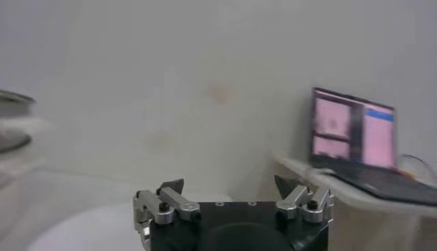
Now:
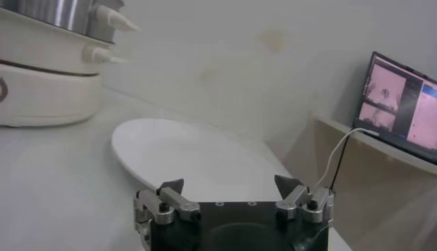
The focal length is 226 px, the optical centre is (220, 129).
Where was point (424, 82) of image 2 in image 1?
[366, 106]
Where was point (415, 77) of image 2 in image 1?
[357, 103]
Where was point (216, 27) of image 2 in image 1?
[156, 90]
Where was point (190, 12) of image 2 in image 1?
[126, 80]
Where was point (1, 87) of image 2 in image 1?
out of view
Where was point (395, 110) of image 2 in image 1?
[346, 137]
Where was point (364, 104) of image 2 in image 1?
[316, 138]
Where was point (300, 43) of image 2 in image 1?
[243, 91]
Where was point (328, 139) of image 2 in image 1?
[292, 176]
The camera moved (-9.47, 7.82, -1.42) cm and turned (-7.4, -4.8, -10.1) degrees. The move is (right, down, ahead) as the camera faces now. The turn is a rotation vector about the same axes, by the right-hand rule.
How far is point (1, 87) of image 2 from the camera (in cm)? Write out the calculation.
Match in image 1: out of view, so can't triangulate
Depth ≈ 27.3 cm
